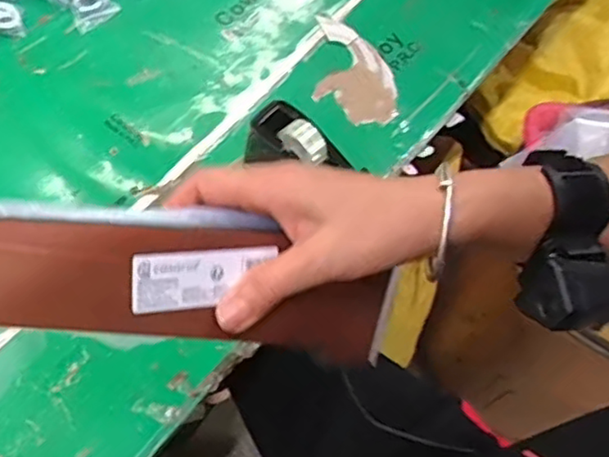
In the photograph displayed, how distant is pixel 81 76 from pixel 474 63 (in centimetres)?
38.7

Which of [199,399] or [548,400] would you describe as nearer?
[199,399]

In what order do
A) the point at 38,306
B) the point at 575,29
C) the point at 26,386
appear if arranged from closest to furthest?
1. the point at 38,306
2. the point at 26,386
3. the point at 575,29

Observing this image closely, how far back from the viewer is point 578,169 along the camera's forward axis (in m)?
0.354

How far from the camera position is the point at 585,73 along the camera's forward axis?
101.0 centimetres

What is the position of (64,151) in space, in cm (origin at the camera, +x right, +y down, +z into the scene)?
(-22.3, -7.0, 59.1)

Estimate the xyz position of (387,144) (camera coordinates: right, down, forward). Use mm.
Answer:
(76, -77, 611)

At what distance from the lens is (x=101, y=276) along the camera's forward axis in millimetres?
300

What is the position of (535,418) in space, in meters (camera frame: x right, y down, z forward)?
(0.327, 0.271, 0.922)

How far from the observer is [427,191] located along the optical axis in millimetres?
333

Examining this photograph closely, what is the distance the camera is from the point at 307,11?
2.218 feet

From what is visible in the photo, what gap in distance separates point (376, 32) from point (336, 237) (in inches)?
16.06

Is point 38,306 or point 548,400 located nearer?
point 38,306

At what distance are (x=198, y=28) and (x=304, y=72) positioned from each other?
0.121m

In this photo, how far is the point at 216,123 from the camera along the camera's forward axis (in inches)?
24.03

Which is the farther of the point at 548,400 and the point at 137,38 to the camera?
the point at 548,400

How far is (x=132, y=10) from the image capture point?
2.184ft

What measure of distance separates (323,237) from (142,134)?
33.1cm

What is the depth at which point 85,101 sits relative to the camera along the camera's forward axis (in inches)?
24.07

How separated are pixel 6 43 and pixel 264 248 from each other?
436 millimetres

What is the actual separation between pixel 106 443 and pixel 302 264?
0.254 meters

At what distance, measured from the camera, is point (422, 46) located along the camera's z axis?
2.230 ft

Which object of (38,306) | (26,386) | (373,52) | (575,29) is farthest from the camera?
(575,29)
